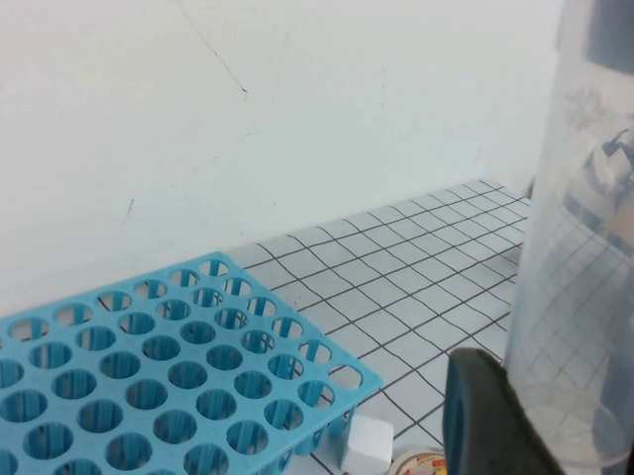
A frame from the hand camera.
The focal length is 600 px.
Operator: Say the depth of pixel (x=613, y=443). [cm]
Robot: Depth: 11.2 cm.
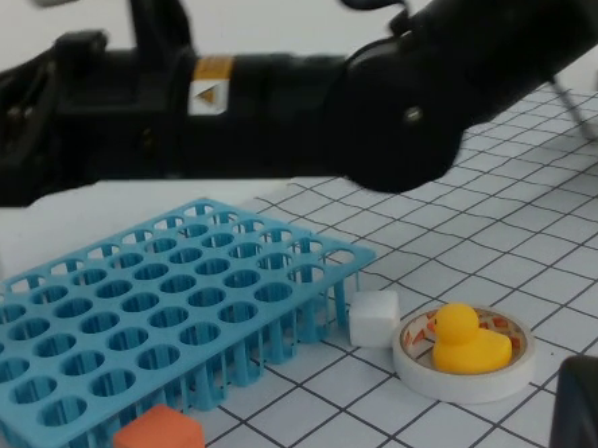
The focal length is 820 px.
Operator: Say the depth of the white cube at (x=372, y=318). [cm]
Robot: Depth: 56.5 cm.
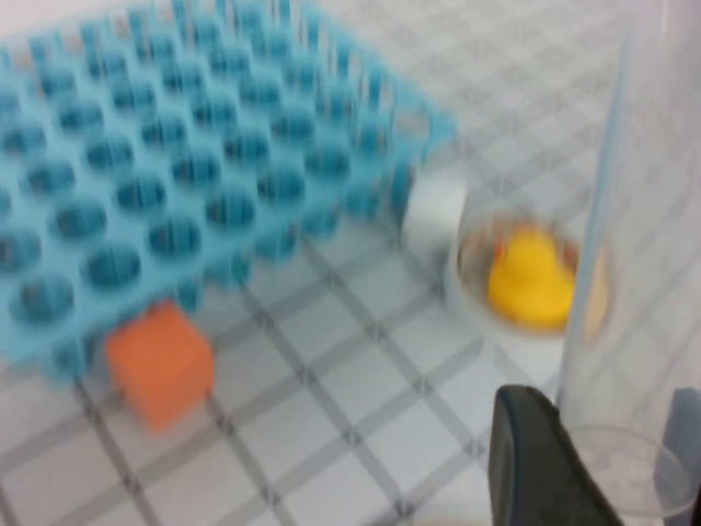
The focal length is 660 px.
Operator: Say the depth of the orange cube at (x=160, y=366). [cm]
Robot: Depth: 30.3 cm.
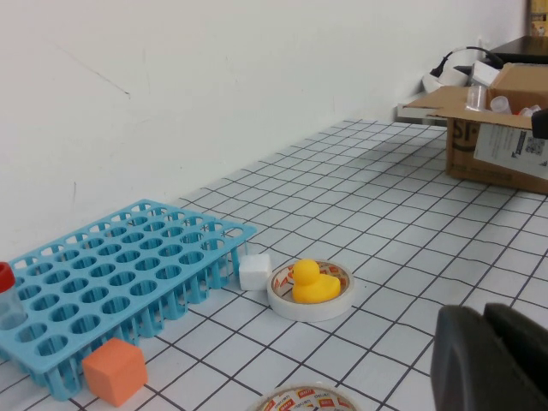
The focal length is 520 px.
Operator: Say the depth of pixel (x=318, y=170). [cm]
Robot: Depth: 90.7 cm.
